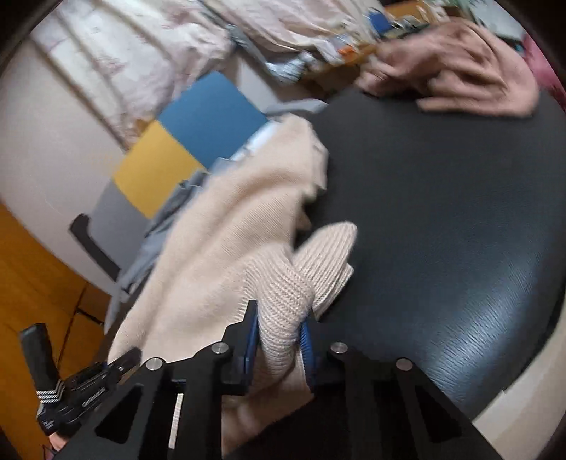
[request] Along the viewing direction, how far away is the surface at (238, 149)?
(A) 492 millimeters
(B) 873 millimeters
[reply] (B)
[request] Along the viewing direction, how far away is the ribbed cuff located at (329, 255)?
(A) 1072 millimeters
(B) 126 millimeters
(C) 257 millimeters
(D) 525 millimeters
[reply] (B)
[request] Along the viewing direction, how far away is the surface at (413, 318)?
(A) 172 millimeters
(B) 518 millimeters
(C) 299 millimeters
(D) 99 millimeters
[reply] (D)
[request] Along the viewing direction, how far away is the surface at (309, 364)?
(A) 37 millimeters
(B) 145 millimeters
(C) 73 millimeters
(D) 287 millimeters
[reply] (C)
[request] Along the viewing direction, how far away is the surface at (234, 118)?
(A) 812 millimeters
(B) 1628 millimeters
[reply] (A)
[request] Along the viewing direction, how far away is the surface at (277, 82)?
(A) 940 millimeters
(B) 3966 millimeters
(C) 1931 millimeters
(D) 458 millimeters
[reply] (A)
